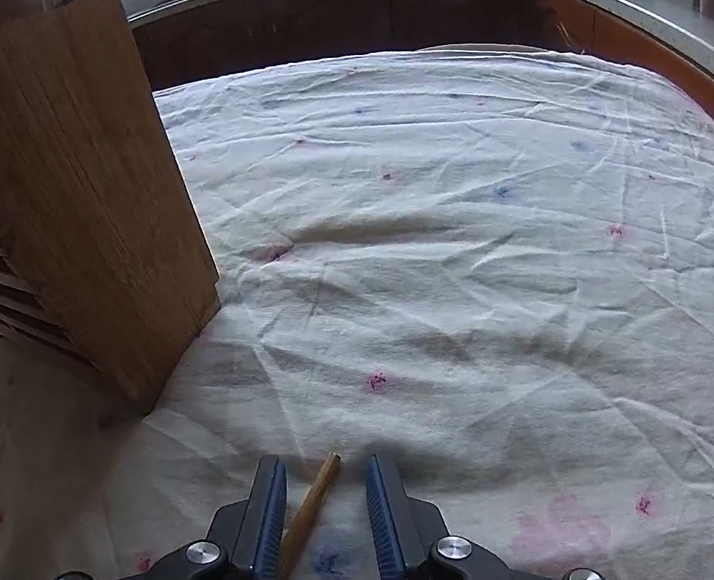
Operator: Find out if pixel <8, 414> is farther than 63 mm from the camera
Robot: Yes
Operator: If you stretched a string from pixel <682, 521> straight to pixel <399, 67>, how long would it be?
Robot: The segment joining pixel <682, 521> and pixel <399, 67> has a length of 360 mm.
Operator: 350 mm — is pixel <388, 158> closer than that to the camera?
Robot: Yes
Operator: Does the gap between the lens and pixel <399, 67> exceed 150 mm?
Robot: Yes
